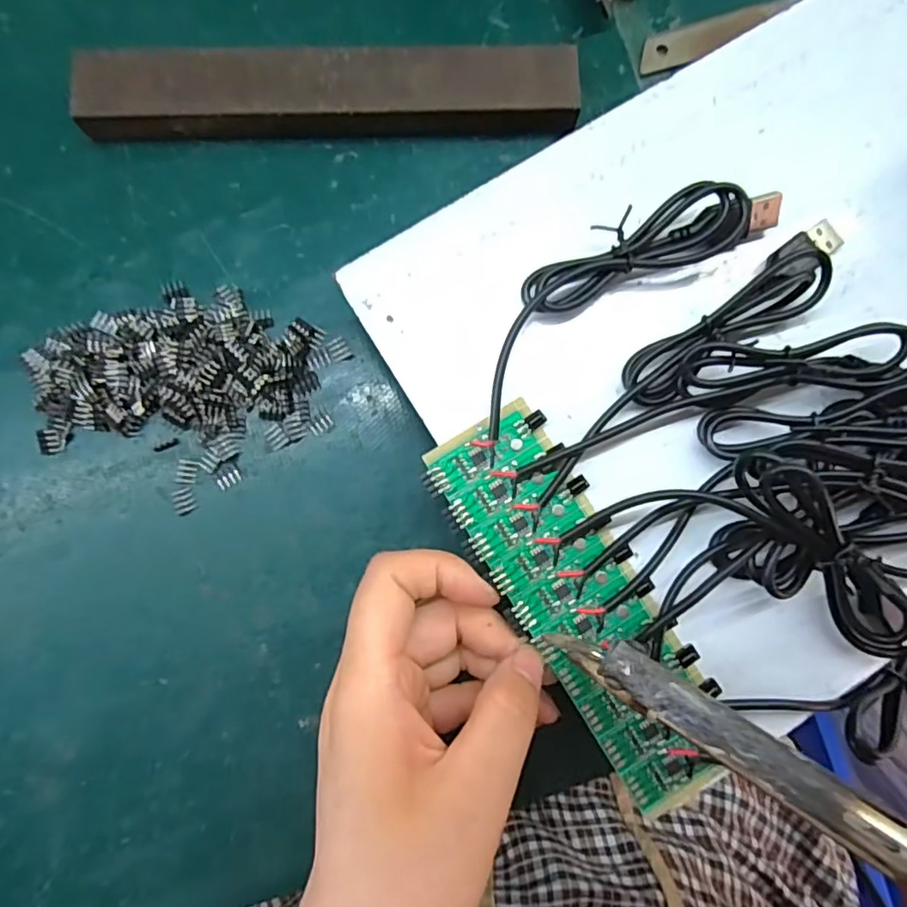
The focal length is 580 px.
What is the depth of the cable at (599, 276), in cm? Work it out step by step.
Opposite edges: (488, 425), (781, 194)
Actual span ≈ 13.1 cm
Span in the image = sqrt((781 - 488)^2 + (425 - 194)^2) = 373 px
Depth = focal length * actual span / span in the image = 580 * 13.1 / 373 = 20.4 cm
